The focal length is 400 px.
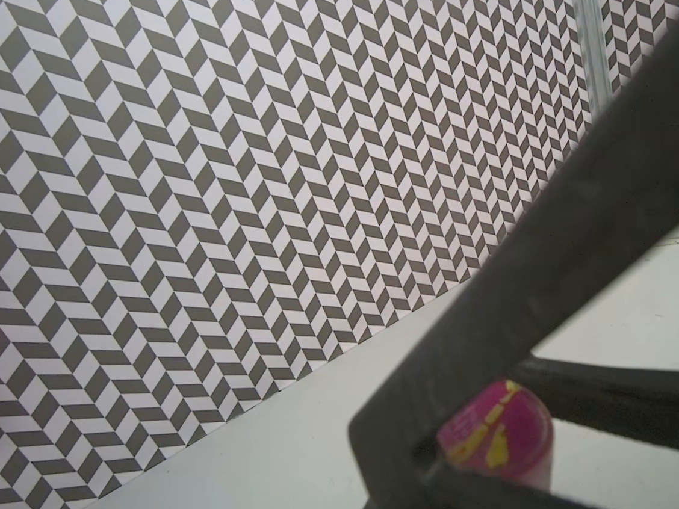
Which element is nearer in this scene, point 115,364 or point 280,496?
point 280,496

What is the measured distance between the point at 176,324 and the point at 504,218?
1.667ft

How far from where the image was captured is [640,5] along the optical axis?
0.56m

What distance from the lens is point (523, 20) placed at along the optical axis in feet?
2.02

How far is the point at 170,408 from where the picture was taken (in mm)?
568

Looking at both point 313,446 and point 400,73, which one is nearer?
point 313,446

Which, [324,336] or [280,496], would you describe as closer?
[280,496]

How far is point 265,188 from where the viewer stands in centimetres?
56.0

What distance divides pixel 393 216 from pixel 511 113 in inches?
10.42

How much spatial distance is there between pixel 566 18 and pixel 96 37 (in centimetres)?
66.3

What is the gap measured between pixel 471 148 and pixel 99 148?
47.6cm

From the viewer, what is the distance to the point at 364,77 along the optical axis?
0.57 metres

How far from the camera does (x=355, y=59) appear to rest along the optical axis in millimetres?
562

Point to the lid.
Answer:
(500, 435)

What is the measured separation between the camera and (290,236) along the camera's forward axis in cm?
57.6

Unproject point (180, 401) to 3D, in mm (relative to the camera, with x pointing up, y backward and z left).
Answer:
(-176, -570, 192)

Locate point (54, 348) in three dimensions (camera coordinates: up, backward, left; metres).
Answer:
(-0.099, -0.529, 0.300)

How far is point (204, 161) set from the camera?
0.54m
